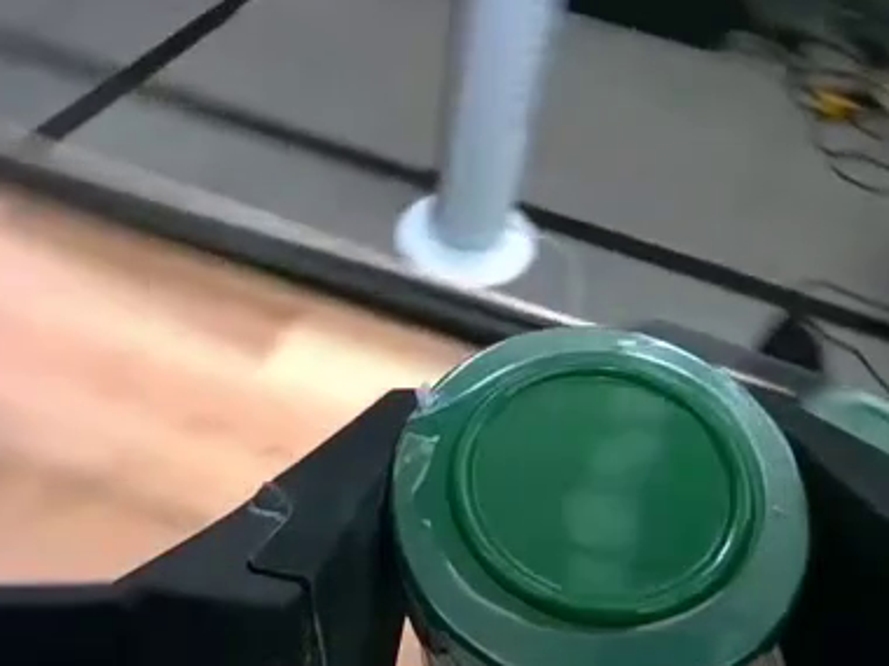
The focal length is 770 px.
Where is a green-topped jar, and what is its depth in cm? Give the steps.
Location: (604, 529)
Edge pixels: (396, 528), (806, 522)
Size in pixels = sqrt((806 - 396)^2 + (528 - 522)^2) = 410 px
True size: about 4.2 cm
Depth = focal length * true size / size in pixels = 770 * 4.2 / 410 = 7.9 cm
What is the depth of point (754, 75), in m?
2.442
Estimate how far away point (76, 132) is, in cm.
174.2
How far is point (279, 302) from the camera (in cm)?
39.5
